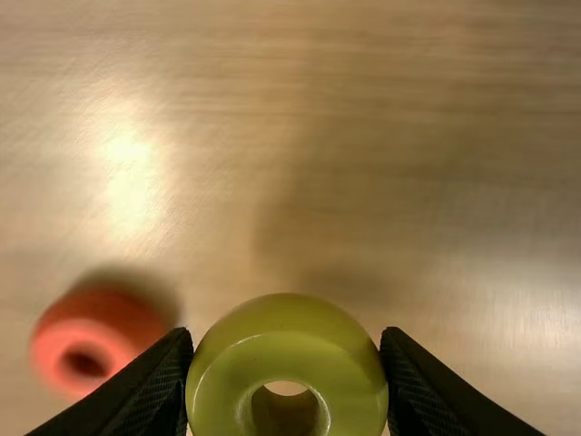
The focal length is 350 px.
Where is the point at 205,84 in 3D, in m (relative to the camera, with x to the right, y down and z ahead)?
(-0.021, -0.037, 0.095)

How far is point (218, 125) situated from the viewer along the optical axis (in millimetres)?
100

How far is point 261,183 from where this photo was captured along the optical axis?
10.7cm

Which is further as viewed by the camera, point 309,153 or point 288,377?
point 309,153

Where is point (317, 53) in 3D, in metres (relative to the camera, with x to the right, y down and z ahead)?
(0.008, -0.043, 0.091)

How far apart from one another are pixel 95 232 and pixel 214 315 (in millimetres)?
50

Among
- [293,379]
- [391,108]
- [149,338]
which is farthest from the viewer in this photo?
[149,338]

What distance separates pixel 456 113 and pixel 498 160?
0.064ft

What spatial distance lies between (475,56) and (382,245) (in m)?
0.059

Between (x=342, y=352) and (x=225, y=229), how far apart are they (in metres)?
0.057

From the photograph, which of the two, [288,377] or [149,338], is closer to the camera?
[288,377]

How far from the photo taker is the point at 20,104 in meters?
0.099

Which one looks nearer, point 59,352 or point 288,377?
point 288,377

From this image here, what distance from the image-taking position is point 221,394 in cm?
7.6

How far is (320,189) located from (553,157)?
6.7 centimetres

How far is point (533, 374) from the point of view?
13.7 cm

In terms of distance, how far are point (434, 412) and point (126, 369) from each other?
5.8 centimetres

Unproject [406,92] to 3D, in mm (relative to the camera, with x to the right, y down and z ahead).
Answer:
(33, -34, 94)

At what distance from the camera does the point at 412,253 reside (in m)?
0.115

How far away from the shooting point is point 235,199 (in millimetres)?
109

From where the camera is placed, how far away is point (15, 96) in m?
0.098

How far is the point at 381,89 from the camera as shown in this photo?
0.094m

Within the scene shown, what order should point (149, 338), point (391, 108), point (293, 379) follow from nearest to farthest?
point (293, 379) < point (391, 108) < point (149, 338)
